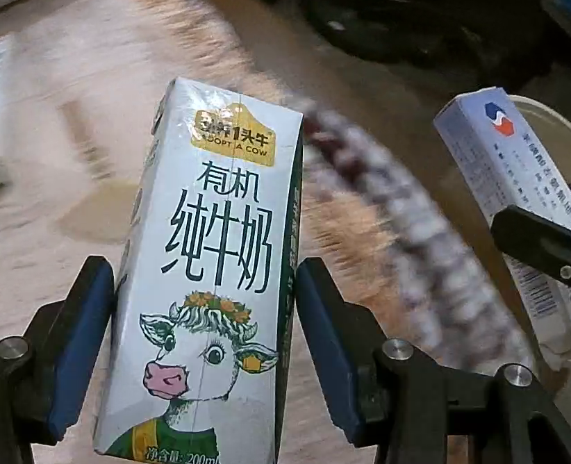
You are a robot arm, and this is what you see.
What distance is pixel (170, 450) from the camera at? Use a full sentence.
From the viewpoint of this photo, pixel (170, 450) is 0.092m away.
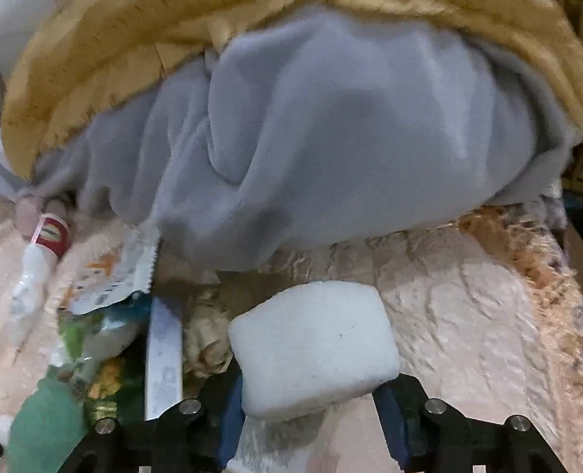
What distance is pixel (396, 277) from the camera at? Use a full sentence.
From the viewpoint of this photo, pixel (396, 277) is 0.164m away.
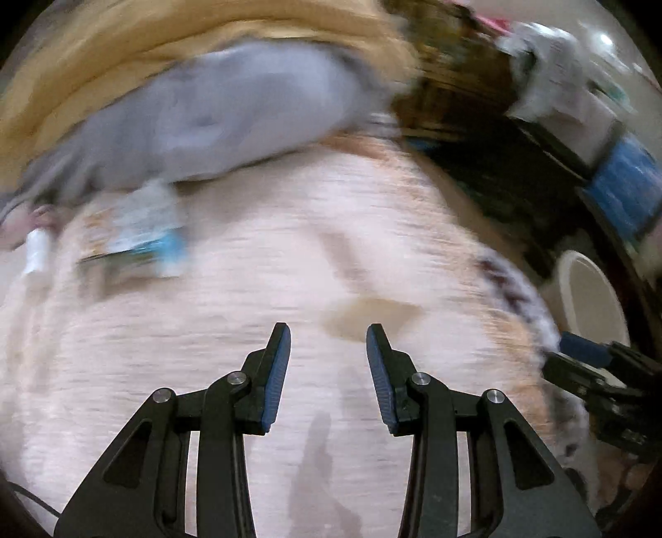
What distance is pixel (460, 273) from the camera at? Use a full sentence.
From the viewpoint of this photo, pixel (460, 273) is 0.206m away.
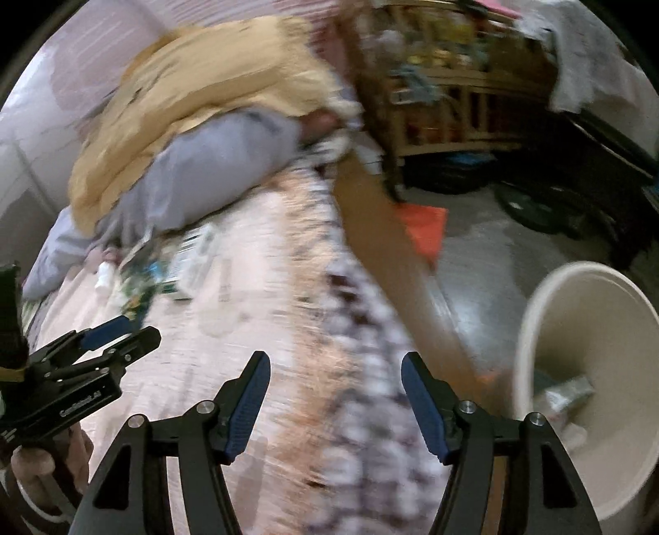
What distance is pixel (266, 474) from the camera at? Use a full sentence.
From the viewpoint of this photo, pixel (266, 474) is 0.137m away.
